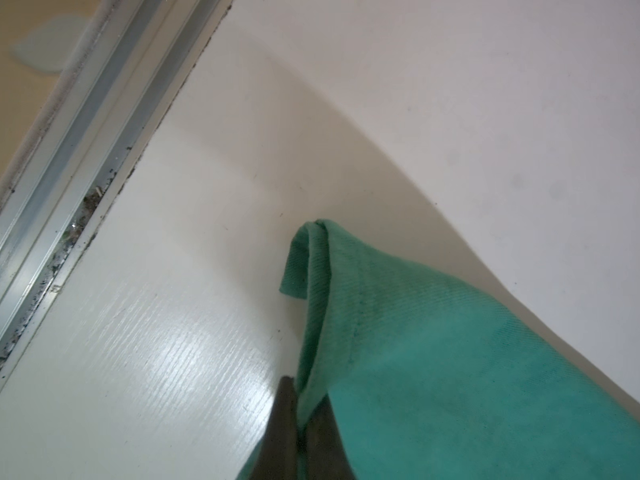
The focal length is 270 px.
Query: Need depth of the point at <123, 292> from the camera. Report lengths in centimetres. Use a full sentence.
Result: Seen from the camera, the point at <123, 292> lies at a depth of 14.4 cm.
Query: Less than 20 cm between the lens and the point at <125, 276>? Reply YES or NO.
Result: YES.
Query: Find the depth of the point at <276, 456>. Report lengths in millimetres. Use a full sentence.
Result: The depth of the point at <276, 456> is 60 mm.
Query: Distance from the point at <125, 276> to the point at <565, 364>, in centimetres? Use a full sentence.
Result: The Euclidean distance from the point at <565, 364> to the point at <125, 276> measures 30.0 cm.
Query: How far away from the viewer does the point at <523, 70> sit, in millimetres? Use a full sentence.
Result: The point at <523, 70> has a depth from the camera of 175 mm.
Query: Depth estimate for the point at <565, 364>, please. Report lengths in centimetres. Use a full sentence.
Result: The estimated depth of the point at <565, 364> from the camera is 20.6 cm.
